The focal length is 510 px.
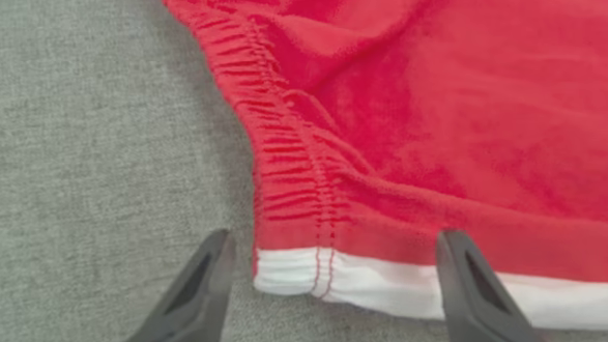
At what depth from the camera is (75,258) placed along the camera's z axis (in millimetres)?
132

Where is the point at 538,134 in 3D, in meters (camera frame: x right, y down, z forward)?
(0.077, -0.012, 0.163)

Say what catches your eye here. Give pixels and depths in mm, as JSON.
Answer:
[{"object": "garment", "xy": [497, 41], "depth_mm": 180}]

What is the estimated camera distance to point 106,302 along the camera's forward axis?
129 mm

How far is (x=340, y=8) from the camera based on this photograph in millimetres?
170

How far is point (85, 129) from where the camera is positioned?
5.82 inches

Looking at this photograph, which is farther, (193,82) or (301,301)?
(193,82)

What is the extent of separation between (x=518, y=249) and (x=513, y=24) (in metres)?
0.09

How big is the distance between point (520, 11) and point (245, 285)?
0.14m

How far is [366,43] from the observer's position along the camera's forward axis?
0.16m

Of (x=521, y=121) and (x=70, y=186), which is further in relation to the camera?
(x=521, y=121)

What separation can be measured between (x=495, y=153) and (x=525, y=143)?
0.01 m

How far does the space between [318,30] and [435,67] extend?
0.152 ft

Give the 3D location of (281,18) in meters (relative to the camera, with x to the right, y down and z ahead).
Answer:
(-0.006, -0.043, 0.144)

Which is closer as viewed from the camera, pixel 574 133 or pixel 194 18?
pixel 194 18

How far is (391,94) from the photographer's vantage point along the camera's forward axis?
16.3 centimetres

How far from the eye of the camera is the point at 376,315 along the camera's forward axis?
13.6cm

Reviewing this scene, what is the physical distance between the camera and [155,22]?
169 mm
